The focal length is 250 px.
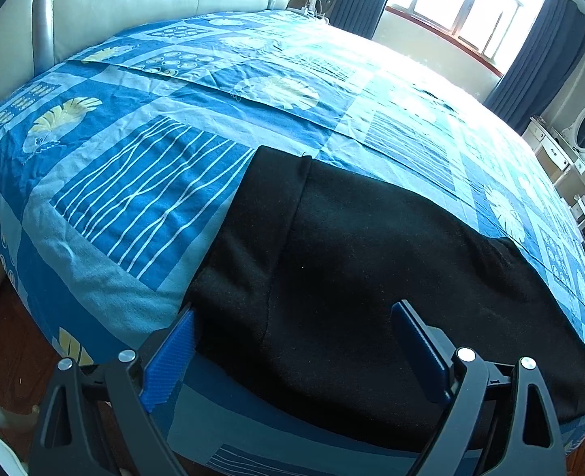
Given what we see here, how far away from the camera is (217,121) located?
245mm

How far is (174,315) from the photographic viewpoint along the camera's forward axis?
0.424ft

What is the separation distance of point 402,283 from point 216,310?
112 millimetres

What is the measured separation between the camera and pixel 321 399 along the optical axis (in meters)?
0.10

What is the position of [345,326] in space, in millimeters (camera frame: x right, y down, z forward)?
(29, 47, 127)

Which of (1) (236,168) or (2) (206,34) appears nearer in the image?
(1) (236,168)

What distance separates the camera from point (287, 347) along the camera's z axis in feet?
0.38

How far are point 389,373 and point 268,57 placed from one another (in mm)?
554

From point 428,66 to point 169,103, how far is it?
10.119 feet

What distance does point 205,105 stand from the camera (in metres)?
0.26

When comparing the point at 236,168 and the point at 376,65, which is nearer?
the point at 236,168

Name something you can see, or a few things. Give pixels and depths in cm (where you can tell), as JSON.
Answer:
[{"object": "blue patterned sheet", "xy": [135, 200], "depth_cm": 16.7}, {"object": "bright window", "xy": [472, 9]}]

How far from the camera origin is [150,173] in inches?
7.31

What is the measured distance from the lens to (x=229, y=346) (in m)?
0.12

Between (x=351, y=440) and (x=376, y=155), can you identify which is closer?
(x=351, y=440)

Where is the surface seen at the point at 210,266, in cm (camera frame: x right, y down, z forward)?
(-4.4, 1.5, 12.9)

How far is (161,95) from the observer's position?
26.2 centimetres

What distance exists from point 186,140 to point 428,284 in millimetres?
243
